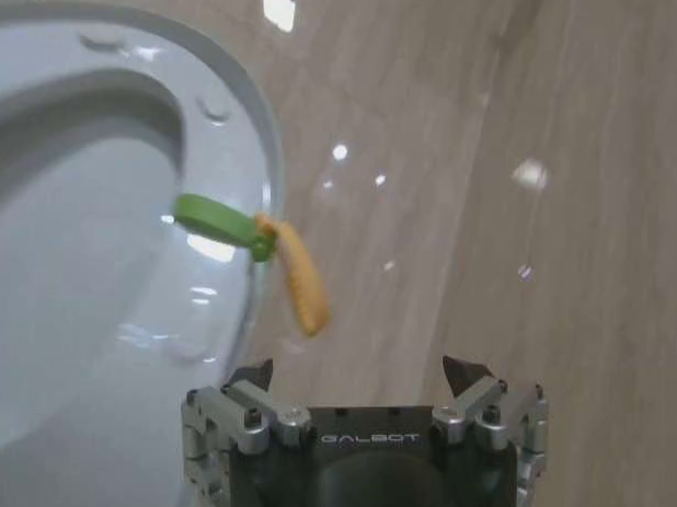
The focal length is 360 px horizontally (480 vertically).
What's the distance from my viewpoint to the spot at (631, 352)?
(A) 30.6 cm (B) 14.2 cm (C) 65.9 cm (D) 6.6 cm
(A) 30.6 cm
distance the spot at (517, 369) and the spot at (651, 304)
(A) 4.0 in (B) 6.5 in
(B) 6.5 in
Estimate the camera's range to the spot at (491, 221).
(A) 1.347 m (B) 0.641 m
(B) 0.641 m
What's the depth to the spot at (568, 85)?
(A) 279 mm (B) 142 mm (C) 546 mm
(C) 546 mm
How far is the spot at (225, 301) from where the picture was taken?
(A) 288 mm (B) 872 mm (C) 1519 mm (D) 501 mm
(A) 288 mm
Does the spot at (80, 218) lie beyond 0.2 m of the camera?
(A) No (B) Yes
(B) Yes
